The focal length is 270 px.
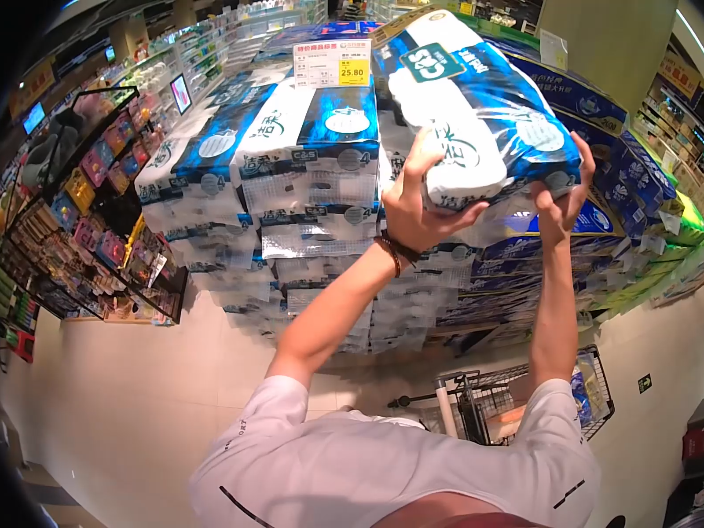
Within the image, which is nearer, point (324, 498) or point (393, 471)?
point (324, 498)

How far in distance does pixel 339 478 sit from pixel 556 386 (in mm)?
329

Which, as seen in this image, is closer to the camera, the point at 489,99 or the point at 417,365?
the point at 489,99

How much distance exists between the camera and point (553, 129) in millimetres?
231

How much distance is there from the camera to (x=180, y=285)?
5.521 feet

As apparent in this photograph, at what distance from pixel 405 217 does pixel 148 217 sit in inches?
20.01

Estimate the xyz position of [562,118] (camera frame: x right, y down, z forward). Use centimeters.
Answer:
(52.7, -39.2, 46.5)

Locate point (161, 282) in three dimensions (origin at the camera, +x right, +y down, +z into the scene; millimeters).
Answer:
(-1344, 110, 1549)

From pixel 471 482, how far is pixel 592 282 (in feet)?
3.011

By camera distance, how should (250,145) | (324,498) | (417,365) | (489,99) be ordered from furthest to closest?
(417,365) > (250,145) > (489,99) > (324,498)

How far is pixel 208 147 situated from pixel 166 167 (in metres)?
0.078

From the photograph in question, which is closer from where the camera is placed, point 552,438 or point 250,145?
point 552,438

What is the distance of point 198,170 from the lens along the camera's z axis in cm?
33.2

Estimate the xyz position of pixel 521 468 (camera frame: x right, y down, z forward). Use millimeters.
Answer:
(179, 225, 188)

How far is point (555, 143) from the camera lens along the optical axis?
22.4cm

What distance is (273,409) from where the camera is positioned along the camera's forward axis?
0.283m

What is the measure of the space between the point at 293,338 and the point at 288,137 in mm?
288

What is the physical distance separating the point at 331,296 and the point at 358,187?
0.164 m

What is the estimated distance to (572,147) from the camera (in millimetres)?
216

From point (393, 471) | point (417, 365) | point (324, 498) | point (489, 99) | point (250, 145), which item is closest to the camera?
point (324, 498)

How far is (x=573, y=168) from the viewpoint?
217mm

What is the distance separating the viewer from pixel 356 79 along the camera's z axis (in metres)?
0.430

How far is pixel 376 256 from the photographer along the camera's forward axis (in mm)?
368
